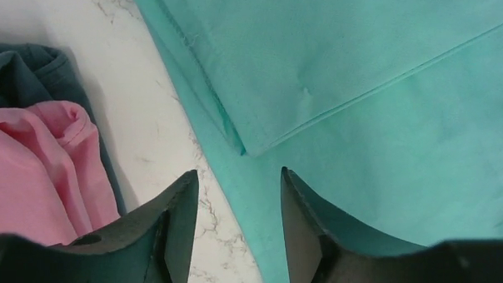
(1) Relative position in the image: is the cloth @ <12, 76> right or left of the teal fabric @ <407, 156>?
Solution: Left.
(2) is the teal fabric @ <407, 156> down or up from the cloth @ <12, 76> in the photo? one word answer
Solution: Down.
